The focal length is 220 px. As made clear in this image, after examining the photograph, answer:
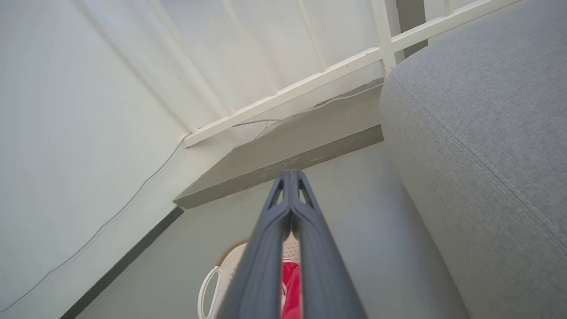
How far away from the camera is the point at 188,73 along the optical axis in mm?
903

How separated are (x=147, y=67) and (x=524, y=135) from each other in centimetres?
101.2

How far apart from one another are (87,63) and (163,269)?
77.3cm

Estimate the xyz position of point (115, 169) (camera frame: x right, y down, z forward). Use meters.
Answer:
(-0.649, 0.043, 0.813)

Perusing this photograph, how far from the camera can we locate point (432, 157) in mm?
279

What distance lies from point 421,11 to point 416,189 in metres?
0.80

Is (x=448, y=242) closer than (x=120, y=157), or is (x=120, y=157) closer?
(x=448, y=242)

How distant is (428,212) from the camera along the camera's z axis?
33.4 cm

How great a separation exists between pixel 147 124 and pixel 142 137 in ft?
0.19

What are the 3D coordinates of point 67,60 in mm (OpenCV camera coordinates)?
(-711, -320, 667)

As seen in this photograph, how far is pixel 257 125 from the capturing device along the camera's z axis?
1118 mm

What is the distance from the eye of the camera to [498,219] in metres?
0.18

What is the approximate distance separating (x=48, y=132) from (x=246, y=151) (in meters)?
0.69

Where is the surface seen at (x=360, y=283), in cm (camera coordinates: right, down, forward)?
(16.4, 26.8, 45.6)

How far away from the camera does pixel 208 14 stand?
817 millimetres

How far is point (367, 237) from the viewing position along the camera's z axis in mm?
529

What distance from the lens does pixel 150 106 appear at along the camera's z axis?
844 mm

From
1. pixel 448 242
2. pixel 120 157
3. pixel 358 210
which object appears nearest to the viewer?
pixel 448 242

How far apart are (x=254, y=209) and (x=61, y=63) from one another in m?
0.80

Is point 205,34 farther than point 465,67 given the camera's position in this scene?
Yes

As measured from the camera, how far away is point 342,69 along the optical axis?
29.30 inches

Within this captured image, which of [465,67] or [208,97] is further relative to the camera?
[208,97]

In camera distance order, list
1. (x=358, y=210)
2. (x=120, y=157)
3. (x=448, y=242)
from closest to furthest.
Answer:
(x=448, y=242), (x=358, y=210), (x=120, y=157)
